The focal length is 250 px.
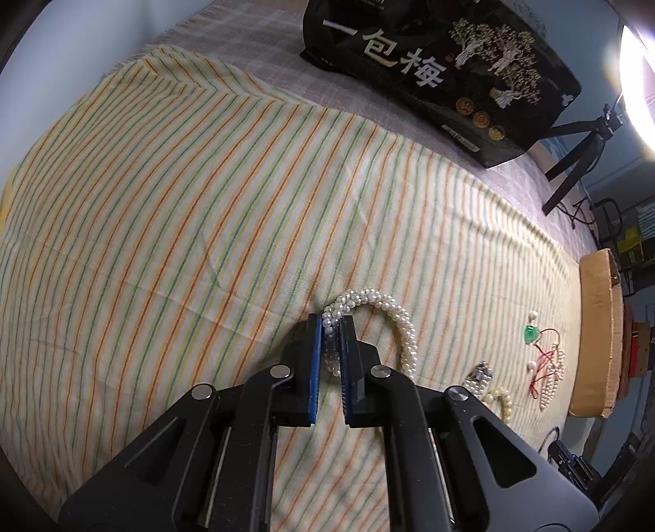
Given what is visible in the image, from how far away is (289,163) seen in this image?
134 millimetres

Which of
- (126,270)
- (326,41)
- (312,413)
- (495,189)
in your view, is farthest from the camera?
(495,189)

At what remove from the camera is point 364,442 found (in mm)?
107

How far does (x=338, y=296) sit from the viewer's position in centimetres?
12.3

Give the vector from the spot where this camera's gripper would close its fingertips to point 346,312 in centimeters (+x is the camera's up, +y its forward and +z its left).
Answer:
(0.8, -0.9, -0.9)

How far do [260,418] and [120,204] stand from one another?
4.81 inches

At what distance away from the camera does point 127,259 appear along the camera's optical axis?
9.3cm

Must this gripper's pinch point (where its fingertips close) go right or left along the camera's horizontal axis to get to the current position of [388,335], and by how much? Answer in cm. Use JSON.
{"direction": "right", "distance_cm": 3.2}

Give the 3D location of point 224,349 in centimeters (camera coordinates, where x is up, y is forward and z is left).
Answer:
(-4.0, 10.0, 4.6)

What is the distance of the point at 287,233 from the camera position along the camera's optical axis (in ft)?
0.406

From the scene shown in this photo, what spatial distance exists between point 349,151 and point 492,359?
179 mm

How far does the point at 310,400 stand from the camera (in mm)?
68

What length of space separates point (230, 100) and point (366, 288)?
14.6cm

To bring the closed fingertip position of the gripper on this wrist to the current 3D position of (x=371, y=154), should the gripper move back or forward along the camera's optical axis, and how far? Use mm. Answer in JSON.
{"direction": "forward", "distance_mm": 25}

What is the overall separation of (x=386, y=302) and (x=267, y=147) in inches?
4.29

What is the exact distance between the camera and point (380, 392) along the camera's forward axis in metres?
0.071

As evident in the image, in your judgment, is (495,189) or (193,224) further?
(495,189)

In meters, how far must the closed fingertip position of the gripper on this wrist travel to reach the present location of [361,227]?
0.055

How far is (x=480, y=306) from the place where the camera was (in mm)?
155

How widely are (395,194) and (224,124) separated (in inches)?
4.54

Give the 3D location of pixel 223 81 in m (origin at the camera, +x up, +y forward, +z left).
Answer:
(0.125, 0.136, 0.074)

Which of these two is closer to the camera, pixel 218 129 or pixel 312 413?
pixel 312 413

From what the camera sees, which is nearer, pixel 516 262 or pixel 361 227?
pixel 361 227

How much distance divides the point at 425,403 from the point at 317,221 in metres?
0.099

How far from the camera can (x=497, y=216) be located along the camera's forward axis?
0.189 meters

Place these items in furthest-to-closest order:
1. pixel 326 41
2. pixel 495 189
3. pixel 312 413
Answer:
1. pixel 495 189
2. pixel 326 41
3. pixel 312 413

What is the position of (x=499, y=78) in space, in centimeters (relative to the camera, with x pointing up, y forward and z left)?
(15.8, 13.9, -15.0)
